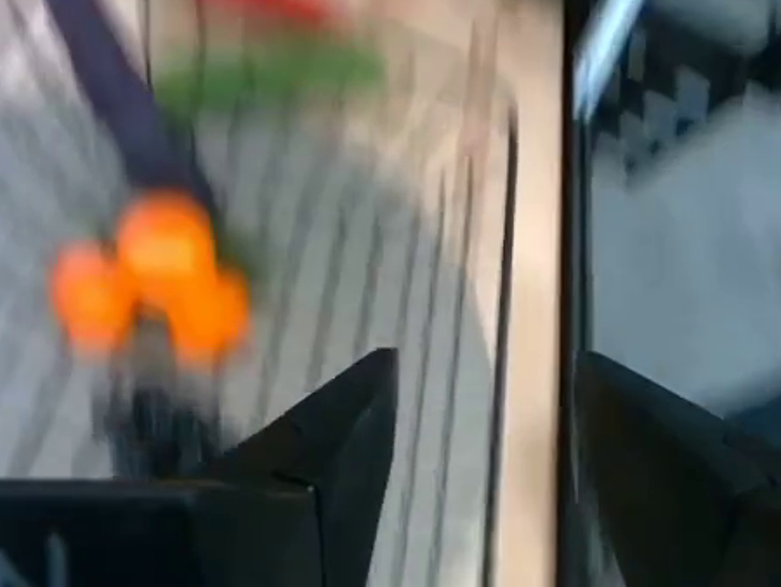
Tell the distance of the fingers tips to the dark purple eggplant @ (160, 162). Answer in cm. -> 24.5
